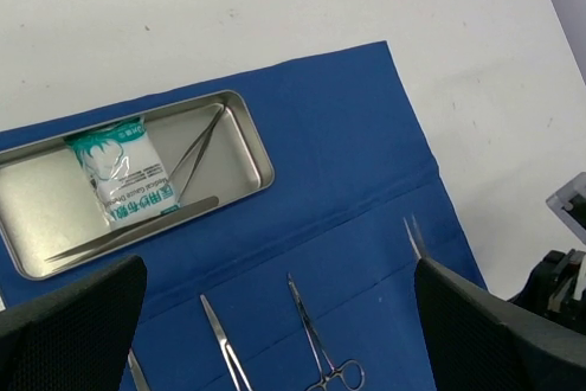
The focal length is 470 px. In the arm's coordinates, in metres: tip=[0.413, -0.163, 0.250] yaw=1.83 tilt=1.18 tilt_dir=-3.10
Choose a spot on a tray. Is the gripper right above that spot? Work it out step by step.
Tray: at (44, 206)
Spot straight below the gripper: (149, 299)
Error right in the picture ≈ -0.080 m
Error up in the picture ≈ 0.062 m
Picture right, in the arm's axes = (cos(yaw), sin(yaw)) = (cos(1.83), sin(1.83)) = (-0.256, 0.967)
Picture up, in the arm's axes = (-sin(yaw), cos(yaw)) = (-0.967, -0.256)
Move = error right · picture right + error up · picture up = -0.080 · (-0.256, 0.967) + 0.062 · (-0.967, -0.256) = (-0.039, -0.093) m
Goal = tip + move = (0.413, -0.163) + (-0.039, -0.093) = (0.374, -0.256) m
Length of the move = √((-0.039)² + (-0.093)²) = 0.101 m
Lined up (within 0.02 m)? 0.101 ≥ 0.02, so no
